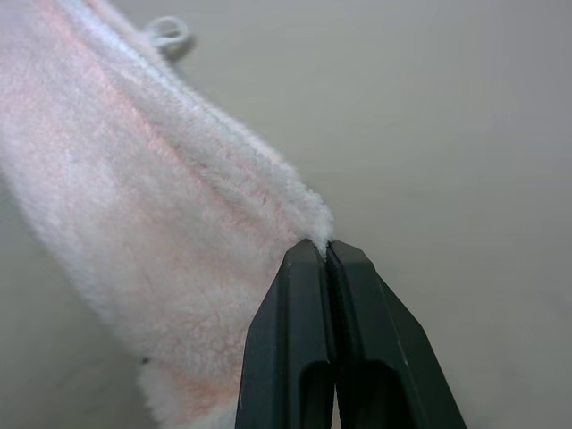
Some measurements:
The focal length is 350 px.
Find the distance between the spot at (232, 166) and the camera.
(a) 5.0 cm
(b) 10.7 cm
(b) 10.7 cm
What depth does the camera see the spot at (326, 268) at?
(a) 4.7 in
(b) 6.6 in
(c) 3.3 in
(c) 3.3 in
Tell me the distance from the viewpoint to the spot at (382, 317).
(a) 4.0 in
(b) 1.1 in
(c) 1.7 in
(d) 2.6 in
(d) 2.6 in
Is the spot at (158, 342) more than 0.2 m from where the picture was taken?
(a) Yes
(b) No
(b) No
